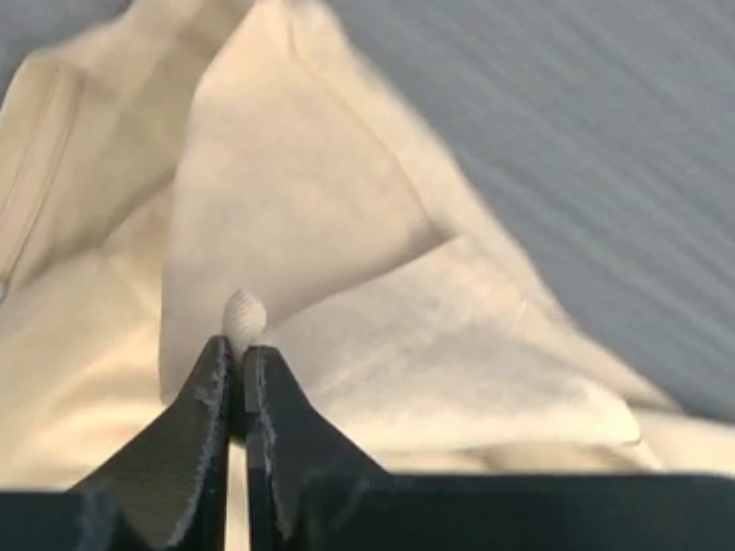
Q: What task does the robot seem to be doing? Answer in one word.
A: Folding
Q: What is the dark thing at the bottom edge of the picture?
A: It is the robot's black two-fingered gripper.
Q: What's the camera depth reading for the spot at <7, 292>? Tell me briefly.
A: Roughly 26 cm from the viewpoint.
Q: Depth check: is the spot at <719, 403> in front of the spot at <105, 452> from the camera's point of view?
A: no
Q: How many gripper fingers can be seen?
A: Two fingers
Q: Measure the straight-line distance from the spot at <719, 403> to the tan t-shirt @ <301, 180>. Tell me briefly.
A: My estimate is 25 cm.
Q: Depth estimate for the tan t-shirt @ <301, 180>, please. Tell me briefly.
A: About 31 cm.
